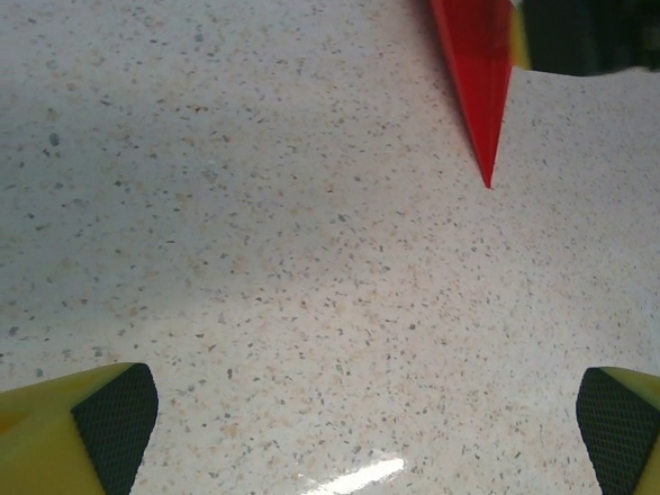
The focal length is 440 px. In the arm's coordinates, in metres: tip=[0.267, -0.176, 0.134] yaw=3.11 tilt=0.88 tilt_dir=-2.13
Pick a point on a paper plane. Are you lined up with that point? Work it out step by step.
Paper plane: at (478, 59)
Spot straight below the gripper: (224, 362)
Gap right in the image: about 0.143 m
Gap up in the image: about 0.193 m
Image right, in the arm's axes = (cos(yaw), sin(yaw)) = (cos(3.11), sin(3.11)) = (-1.000, 0.032)
Image up, in the arm's axes = (-sin(yaw), cos(yaw)) = (-0.032, -1.000)
Move = gap right * image right + gap up * image up = 0.143 * (-1.000, 0.032) + 0.193 * (-0.032, -1.000) = (-0.149, -0.188) m
Goal = tip + move = (0.267, -0.176) + (-0.149, -0.188) = (0.118, -0.364) m
Length of the move = sqrt((-0.149)^2 + (-0.188)^2) = 0.240 m
Lined up (within 0.02 m)? 0.240 >= 0.02, so no
